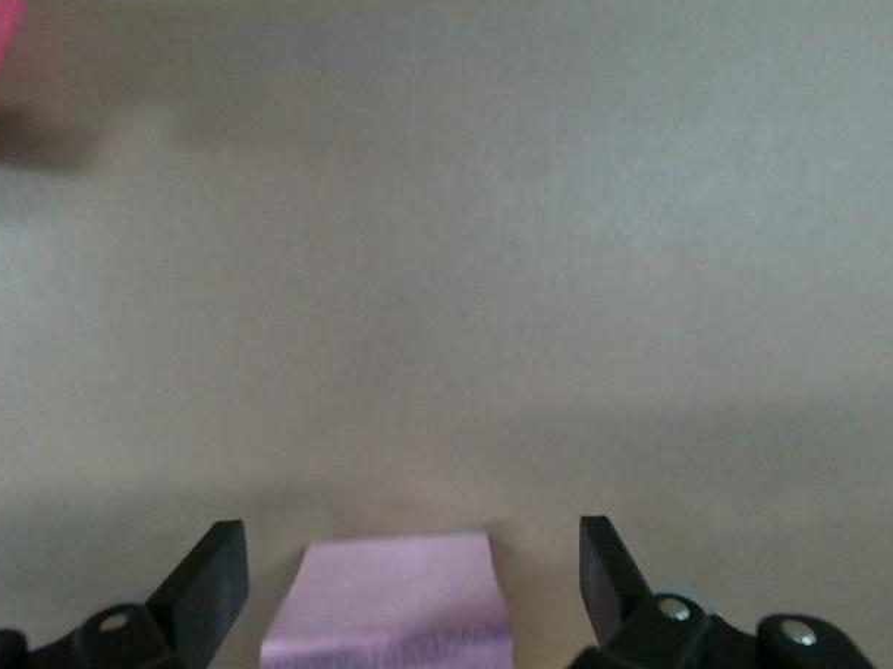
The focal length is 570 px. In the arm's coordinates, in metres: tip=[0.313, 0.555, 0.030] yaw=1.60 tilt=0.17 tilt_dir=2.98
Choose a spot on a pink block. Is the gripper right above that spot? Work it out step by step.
Pink block: pixel (393, 597)
Going straight down, the gripper lands at: (418, 496)
Gap right in the picture ≈ -0.007 m
Gap up in the picture ≈ -0.019 m
Picture right, in the arm's axes = (cos(yaw), sin(yaw)) = (cos(1.60), sin(1.60)) = (-0.029, 1.000)
Picture up, in the arm's axes = (-sin(yaw), cos(yaw)) = (-1.000, -0.029)
Move = gap right × picture right + gap up × picture up = -0.007 × (-0.029, 1.000) + (-0.019) × (-1.000, -0.029) = (0.019, -0.006) m
Goal = tip + move = (0.313, 0.555) + (0.019, -0.006) = (0.332, 0.549) m
Length of the move = √(0.019² + (-0.006)²) = 0.01992 m
Lined up (within 0.02 m)? 0.01992 < 0.02, so yes
